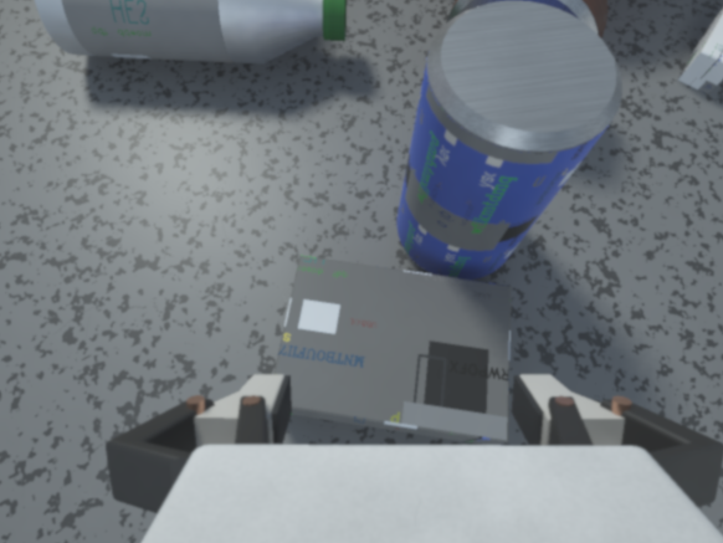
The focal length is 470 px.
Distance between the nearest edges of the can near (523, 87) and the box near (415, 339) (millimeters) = 9
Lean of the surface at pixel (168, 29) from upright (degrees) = 16
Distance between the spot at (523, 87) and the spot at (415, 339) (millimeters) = 111
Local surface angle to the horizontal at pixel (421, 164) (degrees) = 90
